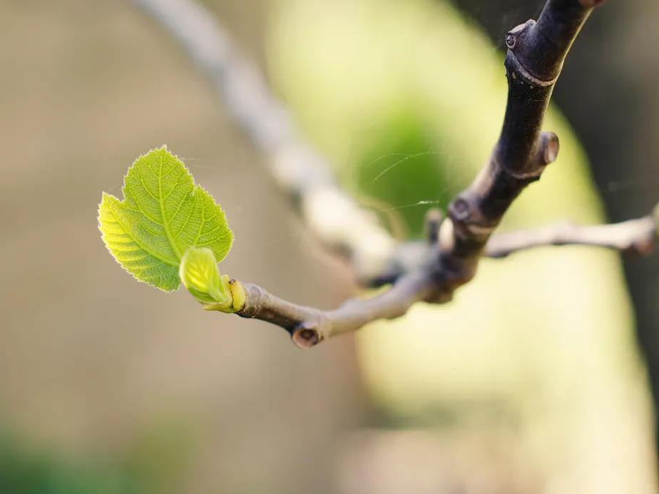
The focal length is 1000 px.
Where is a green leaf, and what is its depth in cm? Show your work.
Position in the image: (160, 221)
Opposite edges: (151, 150), (174, 289)
Size in pixels = √((174 - 151)² + (289 - 150)²) = 141 px
True size ≈ 2.8 cm
Depth = focal length × true size / size in pixels = 1000 × 2.8 / 141 = 19.9 cm
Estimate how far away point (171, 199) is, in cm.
19.7
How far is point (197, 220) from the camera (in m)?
0.198
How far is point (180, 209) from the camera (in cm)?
19.8
